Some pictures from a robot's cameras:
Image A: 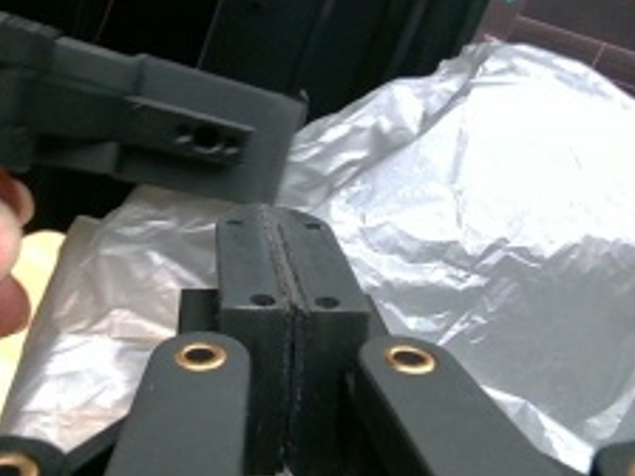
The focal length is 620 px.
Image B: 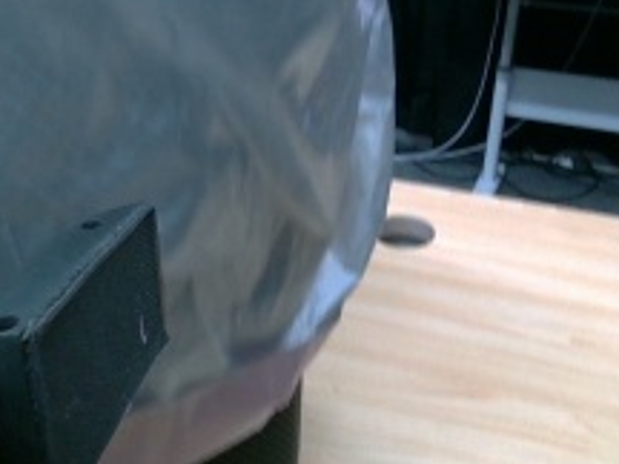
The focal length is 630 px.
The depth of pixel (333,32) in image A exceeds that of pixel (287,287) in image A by 147.7 cm.
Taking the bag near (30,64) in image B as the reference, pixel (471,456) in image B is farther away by 18.1 cm.
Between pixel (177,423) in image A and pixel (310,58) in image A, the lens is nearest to pixel (177,423) in image A.
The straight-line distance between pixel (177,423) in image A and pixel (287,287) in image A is 3.9 cm.
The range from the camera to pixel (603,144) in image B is 197.4 cm.
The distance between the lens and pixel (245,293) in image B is 17.3 cm.
